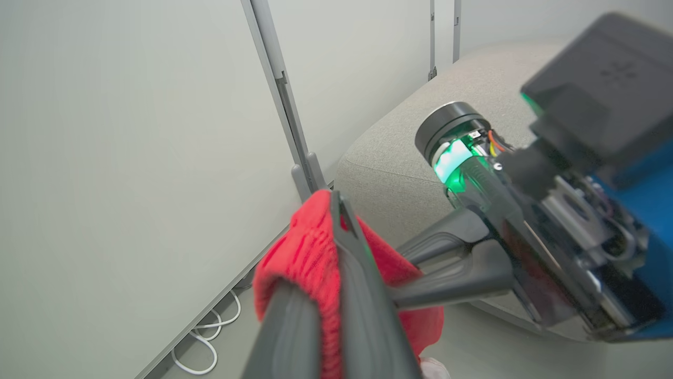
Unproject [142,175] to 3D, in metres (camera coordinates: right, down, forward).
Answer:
(-0.360, -0.012, 0.471)

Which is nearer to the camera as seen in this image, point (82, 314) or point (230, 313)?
point (82, 314)

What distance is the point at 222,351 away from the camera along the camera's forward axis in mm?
608

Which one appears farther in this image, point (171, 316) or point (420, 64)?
point (420, 64)

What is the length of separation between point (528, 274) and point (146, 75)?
0.585 metres

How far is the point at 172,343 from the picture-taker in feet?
1.887

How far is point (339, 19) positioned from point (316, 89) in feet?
0.784

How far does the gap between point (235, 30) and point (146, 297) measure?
59.6 cm

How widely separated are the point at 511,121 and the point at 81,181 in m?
0.754

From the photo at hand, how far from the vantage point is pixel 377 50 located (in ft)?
3.320

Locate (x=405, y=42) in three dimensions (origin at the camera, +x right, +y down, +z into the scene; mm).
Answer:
(324, -645, 1180)

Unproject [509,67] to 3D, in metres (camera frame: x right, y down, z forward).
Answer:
(0.502, -0.332, 0.725)

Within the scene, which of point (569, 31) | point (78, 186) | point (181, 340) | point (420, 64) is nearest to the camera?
point (78, 186)

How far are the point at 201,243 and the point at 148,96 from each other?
32.8cm

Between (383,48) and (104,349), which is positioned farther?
(383,48)

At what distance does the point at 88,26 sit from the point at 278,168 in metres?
0.471

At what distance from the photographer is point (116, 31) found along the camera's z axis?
1.311 ft

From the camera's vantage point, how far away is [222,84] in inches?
22.01

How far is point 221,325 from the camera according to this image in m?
0.662

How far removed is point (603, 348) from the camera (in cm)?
43.7

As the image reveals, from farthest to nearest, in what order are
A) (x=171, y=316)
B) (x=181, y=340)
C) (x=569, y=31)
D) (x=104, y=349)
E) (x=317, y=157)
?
(x=569, y=31) > (x=317, y=157) > (x=181, y=340) > (x=171, y=316) > (x=104, y=349)

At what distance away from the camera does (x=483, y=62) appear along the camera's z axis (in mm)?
808

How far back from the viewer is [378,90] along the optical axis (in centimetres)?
108.5
